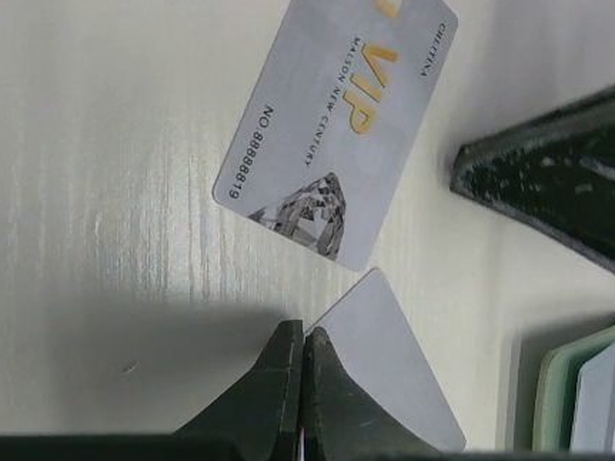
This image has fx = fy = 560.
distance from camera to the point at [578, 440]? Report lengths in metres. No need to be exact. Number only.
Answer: 0.21
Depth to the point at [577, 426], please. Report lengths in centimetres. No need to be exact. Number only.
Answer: 21
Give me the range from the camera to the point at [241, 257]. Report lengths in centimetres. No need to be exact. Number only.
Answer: 14
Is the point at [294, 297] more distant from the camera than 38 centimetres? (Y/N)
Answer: N
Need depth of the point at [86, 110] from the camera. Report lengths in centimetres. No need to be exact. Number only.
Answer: 12
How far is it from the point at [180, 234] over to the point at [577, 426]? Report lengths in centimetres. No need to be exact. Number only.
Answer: 17
